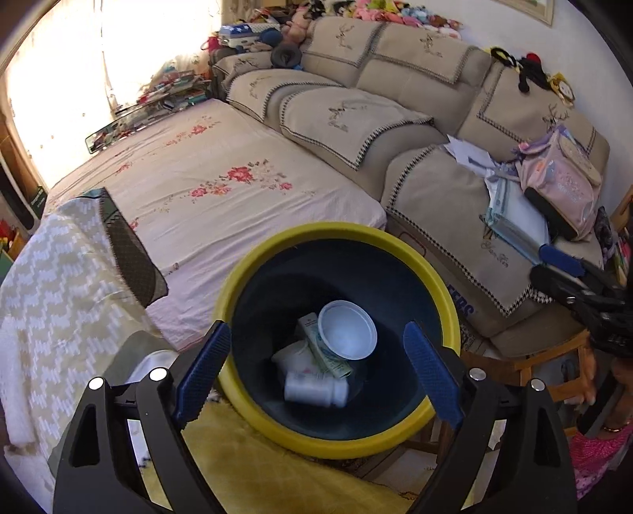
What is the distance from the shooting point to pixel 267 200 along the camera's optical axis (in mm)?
960

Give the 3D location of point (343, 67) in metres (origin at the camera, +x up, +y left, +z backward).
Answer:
(1.320, -0.200, -1.260)

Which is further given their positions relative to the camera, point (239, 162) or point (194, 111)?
point (194, 111)

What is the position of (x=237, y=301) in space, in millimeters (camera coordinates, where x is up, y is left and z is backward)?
(-39, 73, -222)

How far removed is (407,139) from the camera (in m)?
0.836

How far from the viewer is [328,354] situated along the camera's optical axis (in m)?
0.331

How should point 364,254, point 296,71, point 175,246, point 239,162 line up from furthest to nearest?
1. point 296,71
2. point 239,162
3. point 175,246
4. point 364,254

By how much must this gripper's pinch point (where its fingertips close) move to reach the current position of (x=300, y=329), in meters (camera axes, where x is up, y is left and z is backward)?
(-0.067, 0.021, -0.221)

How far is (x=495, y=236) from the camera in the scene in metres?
0.601

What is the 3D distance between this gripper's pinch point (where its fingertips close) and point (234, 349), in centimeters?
11.2

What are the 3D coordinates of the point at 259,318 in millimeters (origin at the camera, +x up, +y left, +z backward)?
(-66, 62, -270)

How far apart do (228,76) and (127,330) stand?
1.983 metres

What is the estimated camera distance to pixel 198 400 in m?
0.067

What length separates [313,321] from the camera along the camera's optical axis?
1.137 ft

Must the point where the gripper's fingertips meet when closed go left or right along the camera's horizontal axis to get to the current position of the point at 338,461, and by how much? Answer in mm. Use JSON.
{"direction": "right", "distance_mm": 21}

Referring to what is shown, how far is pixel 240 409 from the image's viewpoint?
0.520 ft

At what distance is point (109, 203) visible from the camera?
0.917ft

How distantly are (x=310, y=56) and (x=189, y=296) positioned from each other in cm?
185.9

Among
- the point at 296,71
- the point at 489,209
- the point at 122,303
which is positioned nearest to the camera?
the point at 122,303

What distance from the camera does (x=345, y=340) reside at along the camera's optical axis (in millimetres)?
331

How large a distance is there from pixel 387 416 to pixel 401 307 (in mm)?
136

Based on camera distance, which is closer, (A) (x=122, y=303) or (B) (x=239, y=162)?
(A) (x=122, y=303)

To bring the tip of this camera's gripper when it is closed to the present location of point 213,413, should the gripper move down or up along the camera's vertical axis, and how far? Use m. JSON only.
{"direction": "down", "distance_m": 0.063}

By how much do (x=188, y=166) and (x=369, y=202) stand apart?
938mm

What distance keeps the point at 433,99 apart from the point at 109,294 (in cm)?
144.5

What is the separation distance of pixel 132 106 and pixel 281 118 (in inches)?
65.59

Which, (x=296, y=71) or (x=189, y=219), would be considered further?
(x=296, y=71)
